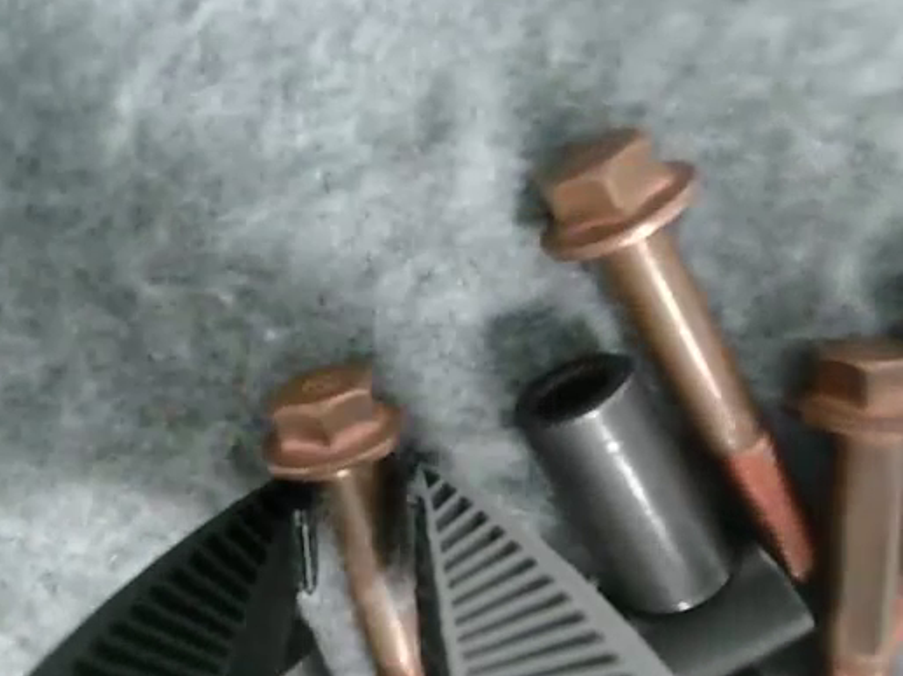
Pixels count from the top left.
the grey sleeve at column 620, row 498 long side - 4.0cm
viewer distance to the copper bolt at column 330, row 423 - 11.1cm
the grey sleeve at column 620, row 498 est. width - 1.9cm
